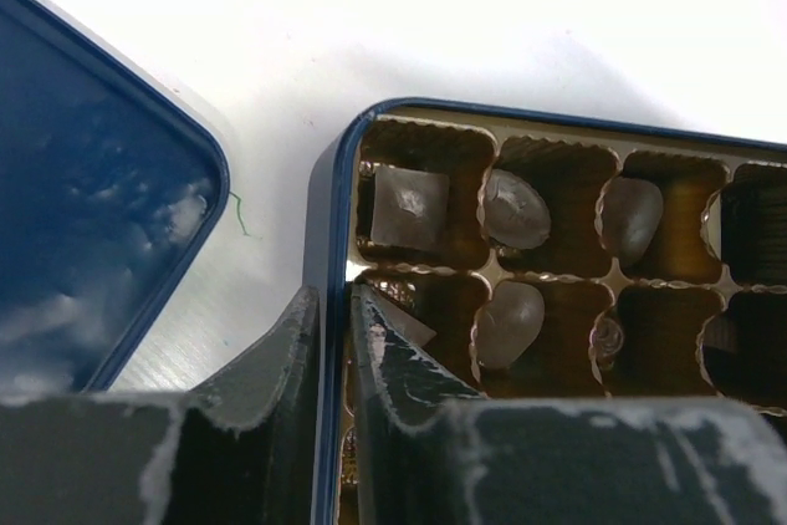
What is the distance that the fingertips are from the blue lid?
Around 114 millimetres
